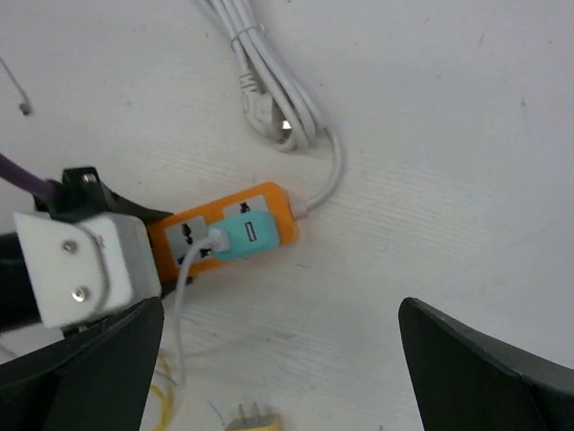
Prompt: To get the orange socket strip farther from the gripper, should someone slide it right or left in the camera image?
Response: left

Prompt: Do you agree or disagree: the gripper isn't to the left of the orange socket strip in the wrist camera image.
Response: agree

